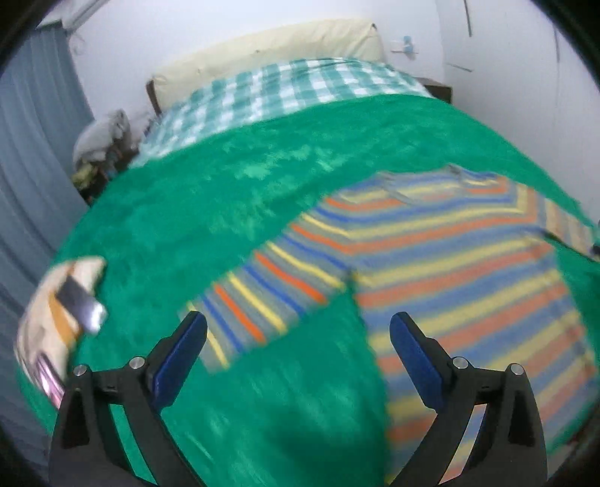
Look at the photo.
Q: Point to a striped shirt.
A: column 443, row 255
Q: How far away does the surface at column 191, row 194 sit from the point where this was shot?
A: 21.6 in
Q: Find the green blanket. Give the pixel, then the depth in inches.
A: column 225, row 195, 19.7 in
